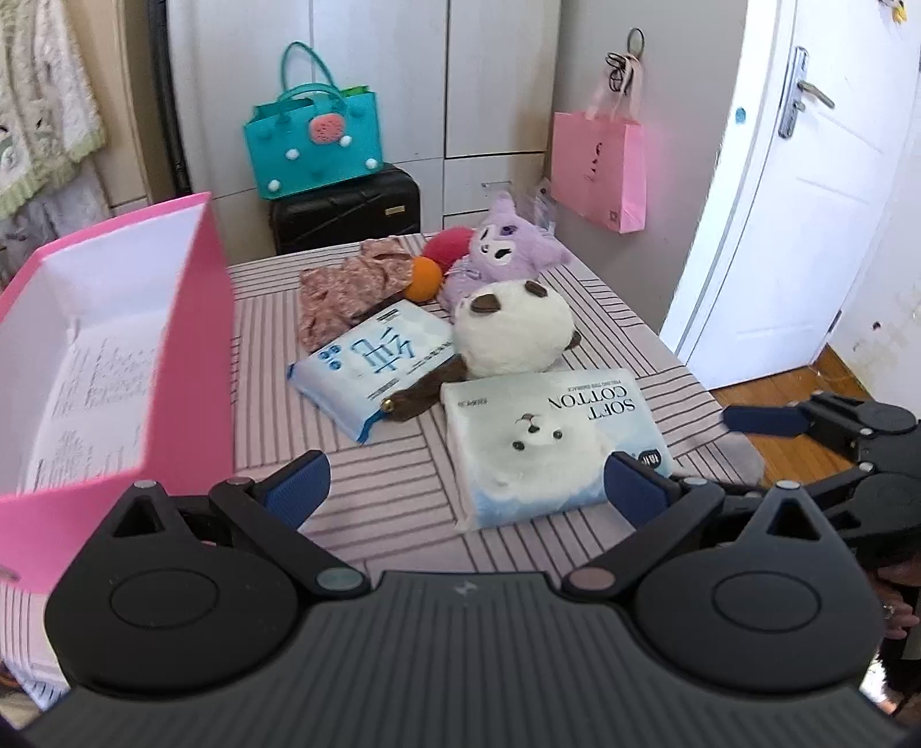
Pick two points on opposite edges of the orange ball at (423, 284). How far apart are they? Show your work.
Real size: about 4.0 cm
Opposite edges: (418, 303), (431, 259)
Apparent size = sqrt((431 - 418)^2 + (303 - 259)^2) = 46 px
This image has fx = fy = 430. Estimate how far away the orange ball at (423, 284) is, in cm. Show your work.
Depth = focal length * real size / apparent size = 430 * 4.0 / 46 = 37.4 cm
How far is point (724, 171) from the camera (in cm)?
69.1
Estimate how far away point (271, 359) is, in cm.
31.9
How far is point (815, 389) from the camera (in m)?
1.243
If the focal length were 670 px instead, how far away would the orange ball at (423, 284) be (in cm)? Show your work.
Depth = focal length * real size / apparent size = 670 * 4.0 / 46 = 58.3 cm
